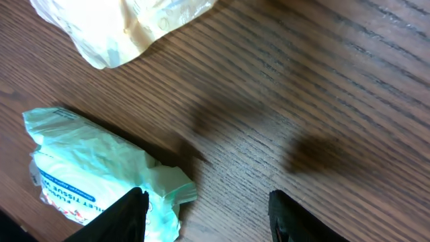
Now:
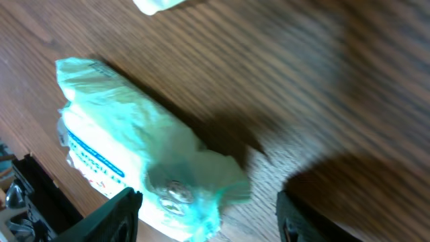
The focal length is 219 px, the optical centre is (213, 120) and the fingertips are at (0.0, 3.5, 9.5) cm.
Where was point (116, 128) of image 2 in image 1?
[82, 160]
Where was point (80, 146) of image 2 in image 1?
[52, 182]
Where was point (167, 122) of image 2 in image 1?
[125, 149]
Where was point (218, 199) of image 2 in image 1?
[172, 202]
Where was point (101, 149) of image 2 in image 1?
[72, 180]
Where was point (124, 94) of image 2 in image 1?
[87, 132]
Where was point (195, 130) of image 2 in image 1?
[148, 152]
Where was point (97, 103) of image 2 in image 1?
[64, 142]
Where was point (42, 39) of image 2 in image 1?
[3, 91]
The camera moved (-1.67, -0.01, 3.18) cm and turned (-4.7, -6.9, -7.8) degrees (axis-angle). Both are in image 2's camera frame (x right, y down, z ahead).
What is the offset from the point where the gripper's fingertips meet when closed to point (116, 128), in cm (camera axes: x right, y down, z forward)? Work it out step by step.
Match in image 1: (82, 160)
Lens distortion: small
Corrected for the turn = (82, 160) rotated by (4.7, 6.9, 7.8) degrees = (114, 125)
Shift in y = 125 - 128 = -3 px, too small to triangulate
Depth ≈ 9.6 cm
Right of the camera = (x - centre x) × depth / focal length = (116 - 213) × 9.6 / 219 = -4.3 cm
Down from the camera = (y - centre y) × depth / focal length = (128 - 120) × 9.6 / 219 = 0.4 cm
Offset = (right, down, depth) - fingertips = (-4.3, 0.4, 9.6) - (0.0, 3.5, 9.5) = (-4.3, -3.1, 0.1) cm
Would closing now pinch that exact spot? no
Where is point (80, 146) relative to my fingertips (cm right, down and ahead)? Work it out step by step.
Match in image 1: (52, 182)
Lens distortion: small
Corrected for the turn = (52, 182) rotated by (4.7, 6.9, 7.8) degrees = (86, 141)
Shift in x = 86 - 80 = 6 px, too small to triangulate
Depth ≈ 11.1 cm
Right of the camera = (x - centre x) × depth / focal length = (80 - 213) × 11.1 / 219 = -6.7 cm
Down from the camera = (y - centre y) × depth / focal length = (146 - 120) × 11.1 / 219 = 1.3 cm
Offset = (right, down, depth) - fingertips = (-6.7, 1.3, 11.1) - (0.0, 3.5, 9.5) = (-6.7, -2.2, 1.6) cm
Would closing now pinch that exact spot? no
